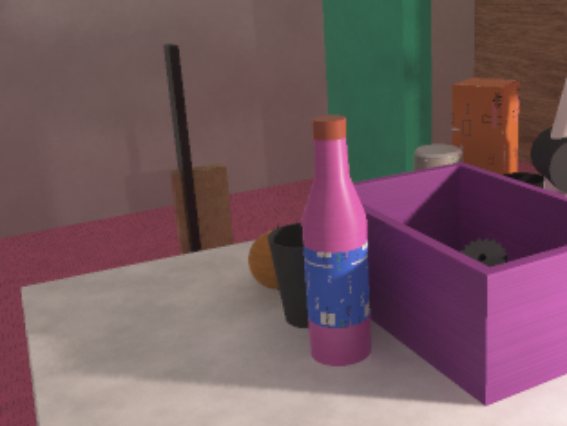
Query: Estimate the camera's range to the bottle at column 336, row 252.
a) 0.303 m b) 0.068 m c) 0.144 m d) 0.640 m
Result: d
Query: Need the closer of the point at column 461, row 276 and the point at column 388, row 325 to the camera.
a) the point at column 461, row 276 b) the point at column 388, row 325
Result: a
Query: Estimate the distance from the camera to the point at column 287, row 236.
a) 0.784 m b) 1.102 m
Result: a
